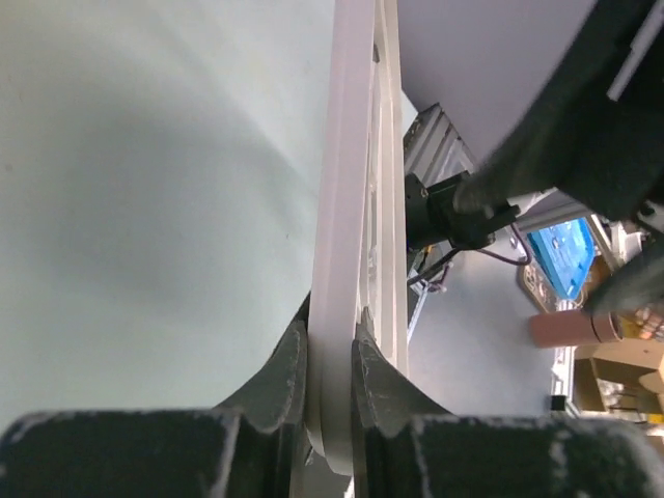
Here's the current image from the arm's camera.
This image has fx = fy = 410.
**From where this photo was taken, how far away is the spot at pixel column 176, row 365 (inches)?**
13.1

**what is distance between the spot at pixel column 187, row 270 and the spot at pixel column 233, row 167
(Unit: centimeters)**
12.4

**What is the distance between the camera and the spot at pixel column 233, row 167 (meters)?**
0.423

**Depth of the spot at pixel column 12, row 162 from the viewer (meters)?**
0.298

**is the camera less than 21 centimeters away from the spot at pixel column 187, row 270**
Nope

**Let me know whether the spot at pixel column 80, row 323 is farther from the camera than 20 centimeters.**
Yep

